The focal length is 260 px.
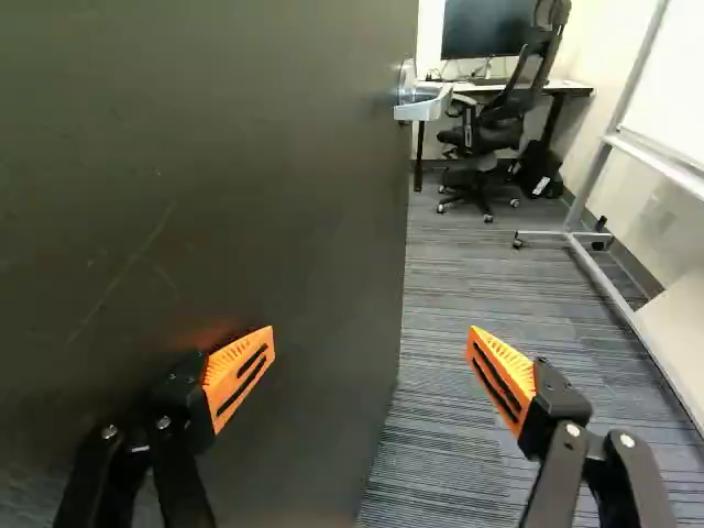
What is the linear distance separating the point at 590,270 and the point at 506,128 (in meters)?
1.04

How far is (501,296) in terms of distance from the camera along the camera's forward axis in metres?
1.39

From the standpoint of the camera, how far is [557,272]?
1.50 metres

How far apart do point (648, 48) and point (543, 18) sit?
22.99 inches

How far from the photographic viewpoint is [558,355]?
111.3 centimetres

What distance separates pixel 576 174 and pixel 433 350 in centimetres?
189.0

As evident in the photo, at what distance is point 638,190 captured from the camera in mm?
1413

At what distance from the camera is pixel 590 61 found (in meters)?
1.87

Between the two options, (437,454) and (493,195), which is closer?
(437,454)

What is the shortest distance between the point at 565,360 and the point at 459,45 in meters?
2.26

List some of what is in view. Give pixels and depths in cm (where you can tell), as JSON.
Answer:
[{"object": "office chair", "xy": [488, 128], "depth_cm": 170.2}, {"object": "desk", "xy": [567, 85], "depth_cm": 189.1}, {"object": "silver lever handle", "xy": [424, 106]}]

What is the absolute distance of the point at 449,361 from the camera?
112.8cm

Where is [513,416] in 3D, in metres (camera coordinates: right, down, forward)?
(0.073, 0.068, 0.125)

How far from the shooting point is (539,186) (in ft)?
6.95

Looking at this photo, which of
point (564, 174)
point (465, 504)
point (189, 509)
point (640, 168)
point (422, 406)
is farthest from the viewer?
point (564, 174)

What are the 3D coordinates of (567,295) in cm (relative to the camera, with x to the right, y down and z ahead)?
(108.0, 10.5, 136.2)

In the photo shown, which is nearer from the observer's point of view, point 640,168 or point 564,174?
point 640,168

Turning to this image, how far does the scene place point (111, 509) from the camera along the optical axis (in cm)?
8.4
